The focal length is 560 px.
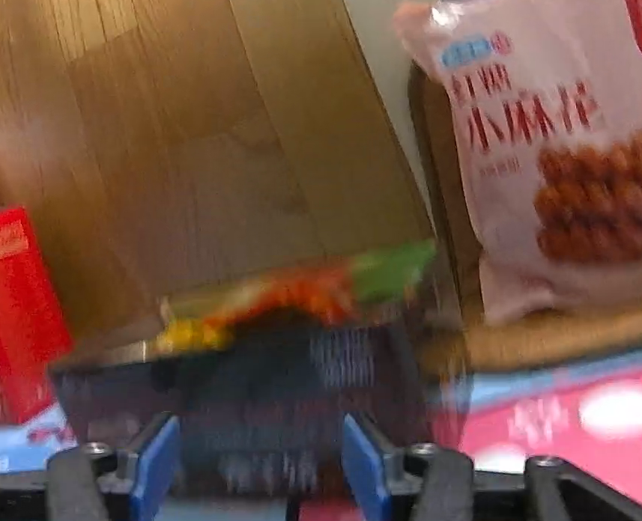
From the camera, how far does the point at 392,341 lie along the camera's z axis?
0.199 m

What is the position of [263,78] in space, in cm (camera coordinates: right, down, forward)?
(-4.3, -14.5, 42.7)

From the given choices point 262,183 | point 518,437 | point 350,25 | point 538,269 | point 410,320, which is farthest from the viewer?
point 262,183

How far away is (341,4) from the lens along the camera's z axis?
0.396m

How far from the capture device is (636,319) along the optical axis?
286 mm

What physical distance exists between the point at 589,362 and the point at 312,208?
0.259 metres

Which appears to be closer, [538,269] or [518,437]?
[518,437]

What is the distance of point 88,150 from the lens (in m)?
0.487

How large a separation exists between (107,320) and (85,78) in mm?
243

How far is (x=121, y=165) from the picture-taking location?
48.2cm

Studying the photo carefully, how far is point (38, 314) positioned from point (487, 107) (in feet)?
1.397

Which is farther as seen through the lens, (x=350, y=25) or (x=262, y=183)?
(x=262, y=183)

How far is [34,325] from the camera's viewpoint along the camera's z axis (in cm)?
47.2

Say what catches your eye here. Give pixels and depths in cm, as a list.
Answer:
- pink snack bag [594,126]: 30.9 cm
- dark box [242,404]: 22.5 cm

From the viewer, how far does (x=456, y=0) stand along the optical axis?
375mm

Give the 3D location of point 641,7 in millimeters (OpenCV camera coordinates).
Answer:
(209, -163, 290)

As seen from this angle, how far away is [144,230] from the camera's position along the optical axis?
497mm

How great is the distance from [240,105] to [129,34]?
0.125m
